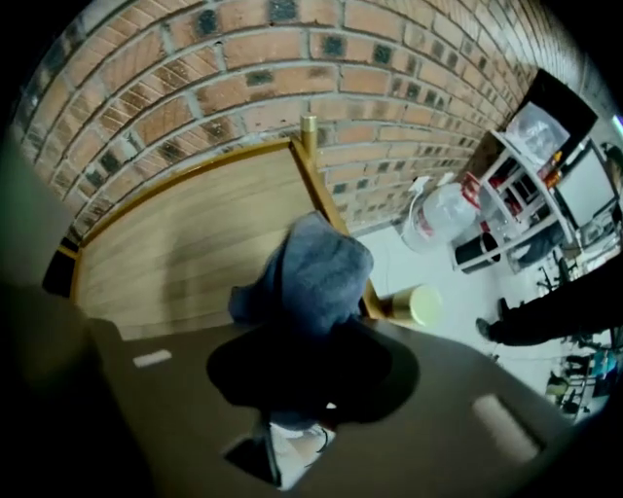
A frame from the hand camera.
Query: In terms of distance from the camera, does point (449, 227) exceed point (240, 203)? Write 1 for yes and 0 for no.
Result: 1
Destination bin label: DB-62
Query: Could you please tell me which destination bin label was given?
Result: It is DB-62.
Query: Which is the closer of the two, point (196, 317) or the shelf located at (194, 243)?
Result: Point (196, 317)
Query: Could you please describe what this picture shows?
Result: This is a fisheye view from a gripper over a wooden surface with a gold-coloured frame, with a cloth at the gripper, a brick wall behind, and a white rack of items and a person's dark-clothed leg on the right.
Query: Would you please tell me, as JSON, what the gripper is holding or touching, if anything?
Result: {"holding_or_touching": "blue-grey cloth"}
Query: So how far is point (240, 203) from the shelf located at (194, 243)? (Unit: m)
Result: 0.066 metres
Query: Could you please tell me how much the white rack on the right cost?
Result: I'm sorry, but the photo can't tell me its price.
